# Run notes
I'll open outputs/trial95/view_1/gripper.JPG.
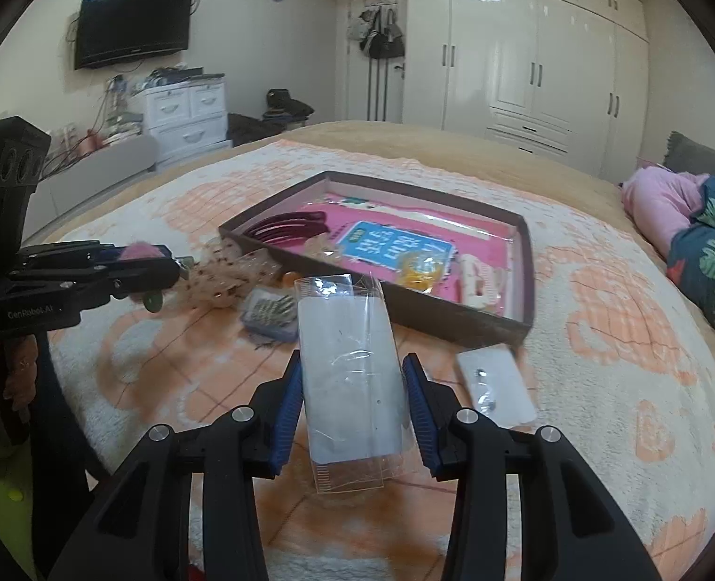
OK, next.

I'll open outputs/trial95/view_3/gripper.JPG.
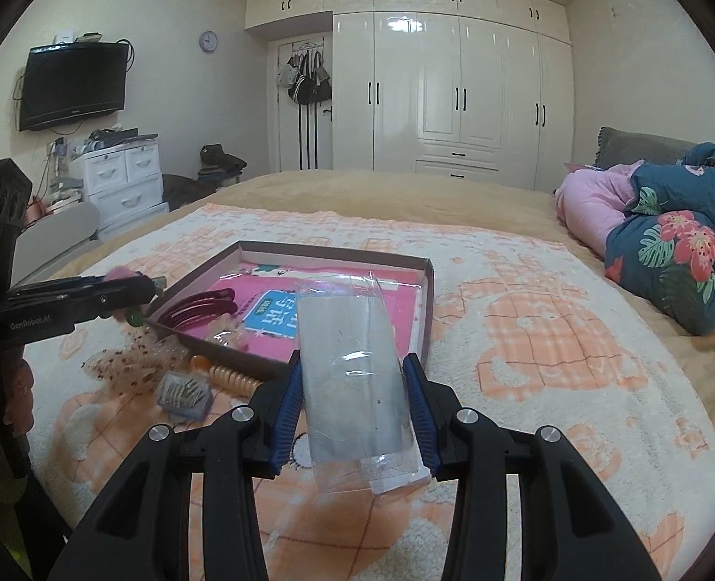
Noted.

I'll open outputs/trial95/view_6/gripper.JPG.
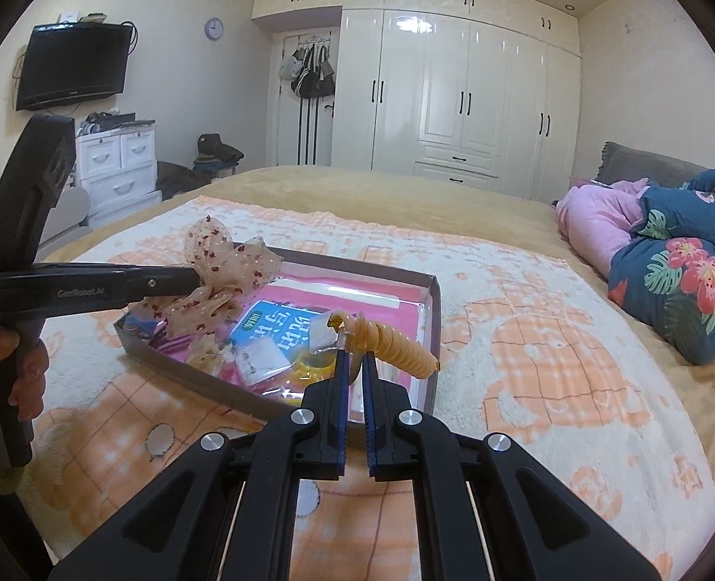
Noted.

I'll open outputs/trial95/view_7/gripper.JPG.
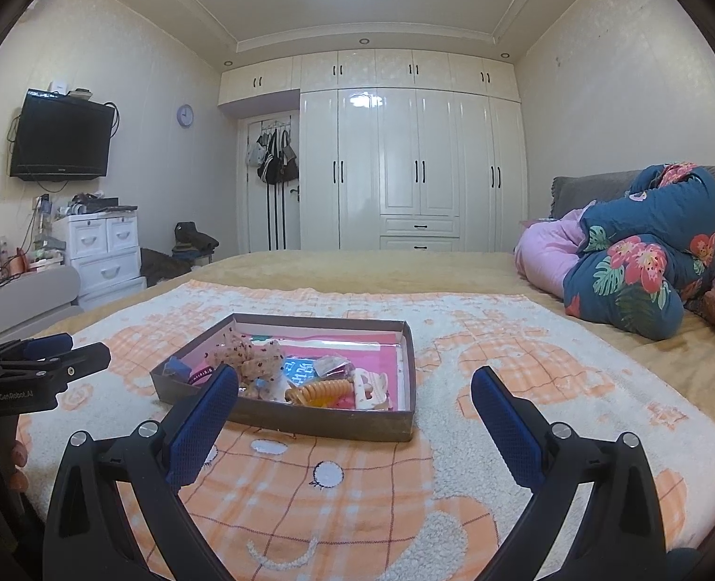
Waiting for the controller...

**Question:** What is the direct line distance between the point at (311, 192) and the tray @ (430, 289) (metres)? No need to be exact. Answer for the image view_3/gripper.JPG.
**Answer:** 0.79

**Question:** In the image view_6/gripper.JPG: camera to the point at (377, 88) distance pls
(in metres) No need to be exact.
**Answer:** 2.15

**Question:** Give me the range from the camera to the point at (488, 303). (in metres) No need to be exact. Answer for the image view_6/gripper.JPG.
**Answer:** 0.37

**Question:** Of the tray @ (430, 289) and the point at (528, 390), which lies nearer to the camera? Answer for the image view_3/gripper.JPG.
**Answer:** point at (528, 390)

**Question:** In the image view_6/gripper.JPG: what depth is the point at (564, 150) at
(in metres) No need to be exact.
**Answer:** 1.98

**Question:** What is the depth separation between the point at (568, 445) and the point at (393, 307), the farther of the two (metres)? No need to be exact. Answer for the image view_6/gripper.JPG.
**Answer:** 0.18

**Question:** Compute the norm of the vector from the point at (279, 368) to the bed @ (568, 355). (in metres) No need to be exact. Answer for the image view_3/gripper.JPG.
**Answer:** 0.30

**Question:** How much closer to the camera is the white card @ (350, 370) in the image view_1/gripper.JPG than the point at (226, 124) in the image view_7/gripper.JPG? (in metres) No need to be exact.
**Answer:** 2.68

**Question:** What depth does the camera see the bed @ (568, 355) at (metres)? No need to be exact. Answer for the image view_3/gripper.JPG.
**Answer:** 0.25

